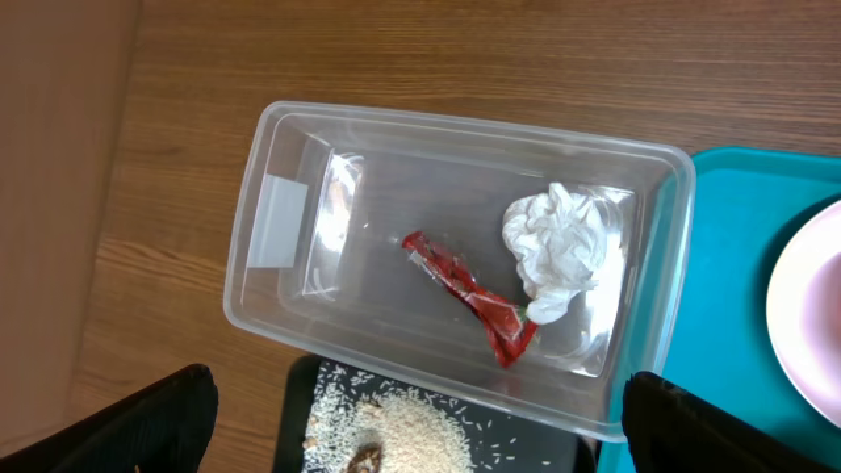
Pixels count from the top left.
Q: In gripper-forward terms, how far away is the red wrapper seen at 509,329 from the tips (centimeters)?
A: 21.6 centimeters
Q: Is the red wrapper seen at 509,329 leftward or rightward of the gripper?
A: right
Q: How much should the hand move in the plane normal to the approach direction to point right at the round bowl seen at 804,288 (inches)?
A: right by 10.9 inches / down by 3.7 inches
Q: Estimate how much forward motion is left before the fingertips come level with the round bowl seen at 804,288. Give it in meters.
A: 0.187 meters
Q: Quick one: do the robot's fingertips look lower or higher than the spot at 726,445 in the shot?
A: higher
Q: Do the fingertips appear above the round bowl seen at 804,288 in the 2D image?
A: no
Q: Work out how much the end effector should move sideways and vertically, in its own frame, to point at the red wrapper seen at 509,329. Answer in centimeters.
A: right by 7.3 centimeters / down by 15.3 centimeters
